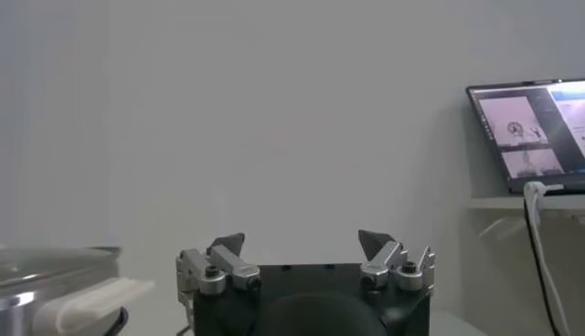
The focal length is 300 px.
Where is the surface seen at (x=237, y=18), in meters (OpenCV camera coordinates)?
(-0.125, -0.338, 0.654)

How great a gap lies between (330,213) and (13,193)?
642 mm

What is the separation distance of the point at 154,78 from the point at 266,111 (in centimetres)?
24.7

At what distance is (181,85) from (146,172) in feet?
0.64

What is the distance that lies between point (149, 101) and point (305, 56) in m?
0.35

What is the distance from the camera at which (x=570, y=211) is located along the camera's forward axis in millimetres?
403

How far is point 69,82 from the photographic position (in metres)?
0.63

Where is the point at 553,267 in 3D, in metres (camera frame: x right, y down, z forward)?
(0.504, 0.182, 0.580)

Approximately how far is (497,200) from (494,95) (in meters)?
0.24

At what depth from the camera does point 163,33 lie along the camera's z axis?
64.4cm

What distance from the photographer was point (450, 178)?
642mm

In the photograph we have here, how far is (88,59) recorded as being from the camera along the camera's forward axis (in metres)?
0.63

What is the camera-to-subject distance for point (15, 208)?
23.53 inches

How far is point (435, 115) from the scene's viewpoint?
653mm

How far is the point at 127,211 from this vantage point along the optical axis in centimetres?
60.9

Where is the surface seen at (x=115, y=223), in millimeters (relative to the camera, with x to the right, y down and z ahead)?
(-363, 101, 607)

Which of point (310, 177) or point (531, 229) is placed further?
point (310, 177)

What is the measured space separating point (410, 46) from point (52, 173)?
0.81 m

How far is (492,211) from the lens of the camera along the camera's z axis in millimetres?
564

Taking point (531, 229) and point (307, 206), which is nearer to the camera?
point (531, 229)

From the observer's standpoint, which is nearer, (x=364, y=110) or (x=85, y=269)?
(x=85, y=269)

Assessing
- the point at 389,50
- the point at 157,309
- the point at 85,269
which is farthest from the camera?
the point at 389,50

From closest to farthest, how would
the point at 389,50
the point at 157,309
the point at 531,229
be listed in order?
the point at 531,229 < the point at 157,309 < the point at 389,50
